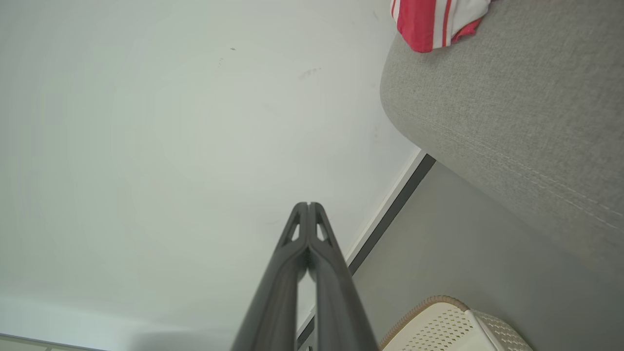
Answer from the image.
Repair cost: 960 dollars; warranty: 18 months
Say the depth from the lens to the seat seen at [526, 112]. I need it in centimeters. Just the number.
16.6

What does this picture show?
A tilted view past a dark gripper shows a pale wall, a grey floor, grey upholstered furniture with a red and white cloth on it, and part of a cream perforated basket.

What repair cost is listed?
960 dollars

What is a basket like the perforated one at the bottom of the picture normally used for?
It is normally used for holding or carrying things such as laundry.

